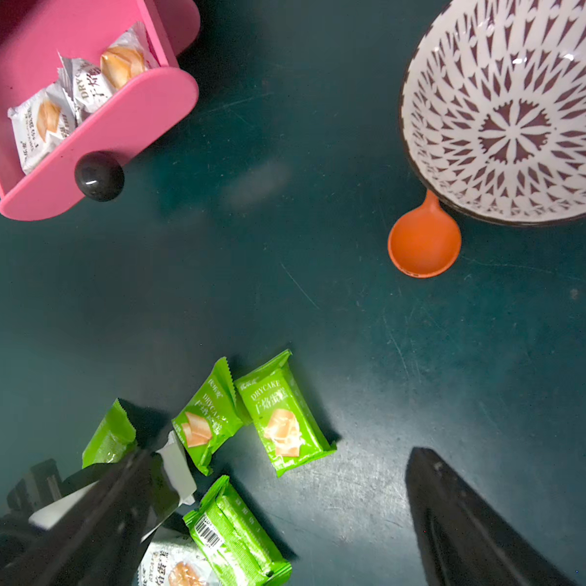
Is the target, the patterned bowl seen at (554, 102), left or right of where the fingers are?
Right.

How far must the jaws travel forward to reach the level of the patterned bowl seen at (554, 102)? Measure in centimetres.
14.0 cm ahead.

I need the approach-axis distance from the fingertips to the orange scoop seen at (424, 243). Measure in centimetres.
14.0 cm.

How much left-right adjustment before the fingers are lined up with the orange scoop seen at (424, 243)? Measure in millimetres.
98 mm to the right to line up with the orange scoop seen at (424, 243).

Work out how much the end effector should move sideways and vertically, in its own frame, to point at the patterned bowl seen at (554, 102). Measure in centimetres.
In the gripper frame, pointing the fingers straight at the patterned bowl seen at (554, 102) calls for a shift of 15.4 cm to the right and 9.2 cm up.

